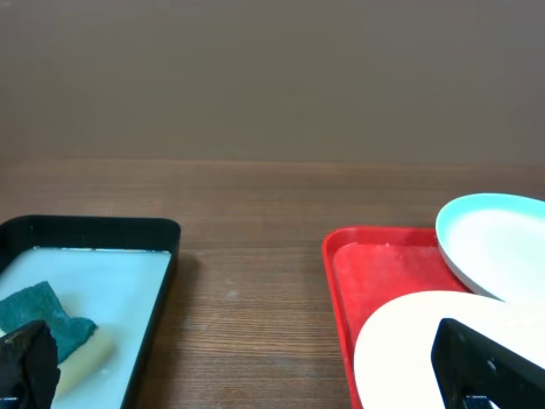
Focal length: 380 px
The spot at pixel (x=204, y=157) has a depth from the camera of 61.4 cm.
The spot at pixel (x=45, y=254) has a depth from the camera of 37.9 cm.
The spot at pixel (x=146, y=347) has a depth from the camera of 26.8 cm.
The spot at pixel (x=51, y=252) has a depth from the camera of 38.1 cm.
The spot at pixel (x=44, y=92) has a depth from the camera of 55.2 cm.
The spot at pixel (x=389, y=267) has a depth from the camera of 39.0 cm.
